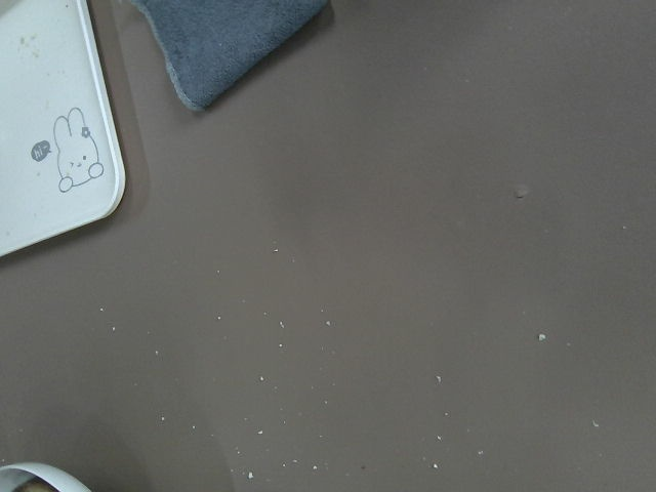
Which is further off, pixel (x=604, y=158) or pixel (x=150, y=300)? Pixel (x=150, y=300)
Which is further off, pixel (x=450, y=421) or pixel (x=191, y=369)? Pixel (x=191, y=369)
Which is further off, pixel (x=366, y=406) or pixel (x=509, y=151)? Pixel (x=366, y=406)
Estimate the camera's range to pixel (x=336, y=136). 294 millimetres
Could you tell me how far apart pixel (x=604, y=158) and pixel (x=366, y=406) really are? 195 millimetres
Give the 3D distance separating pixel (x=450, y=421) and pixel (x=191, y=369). 200 millimetres
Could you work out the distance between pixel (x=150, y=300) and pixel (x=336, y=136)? 206 millimetres
